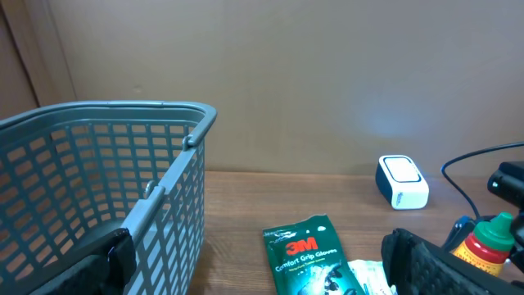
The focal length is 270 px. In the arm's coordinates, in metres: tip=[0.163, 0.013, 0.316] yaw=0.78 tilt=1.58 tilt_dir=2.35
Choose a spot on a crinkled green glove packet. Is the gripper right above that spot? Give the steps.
Crinkled green glove packet: pixel (306, 257)
Spot straight below the gripper: below the image
Gap right in the image ≈ 0.080 m
Gap up in the image ≈ 0.264 m
Image right, in the arm's axes = (cos(yaw), sin(yaw)) = (cos(0.78), sin(0.78)) = (0.711, 0.703)
Image up, in the arm's axes = (-sin(yaw), cos(yaw)) = (-0.703, 0.711)
Move = gap right * image right + gap up * image up = 0.080 * (0.711, 0.703) + 0.264 * (-0.703, 0.711) = (-0.129, 0.244) m
New position = tip + move = (0.163, 0.013) + (-0.129, 0.244) = (0.034, 0.257) m
Length of the move = sqrt((-0.129)^2 + 0.244^2) = 0.276 m
Lined up (within 0.02 m)? 0.276 >= 0.02, so no
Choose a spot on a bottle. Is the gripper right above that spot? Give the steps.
Bottle: pixel (485, 248)
Spot straight below the gripper: below the image
Gap right in the image ≈ 0.297 m
Gap up in the image ≈ 0.187 m
Image right, in the arm's axes = (cos(yaw), sin(yaw)) = (cos(0.78), sin(0.78)) = (0.711, 0.703)
Image up, in the arm's axes = (-sin(yaw), cos(yaw)) = (-0.703, 0.711)
Move = gap right * image right + gap up * image up = 0.297 * (0.711, 0.703) + 0.187 * (-0.703, 0.711) = (0.080, 0.342) m
New position = tip + move = (0.163, 0.013) + (0.080, 0.342) = (0.243, 0.355) m
Length of the move = sqrt(0.080^2 + 0.342^2) = 0.351 m
Lined up (within 0.02 m)? 0.351 >= 0.02, so no
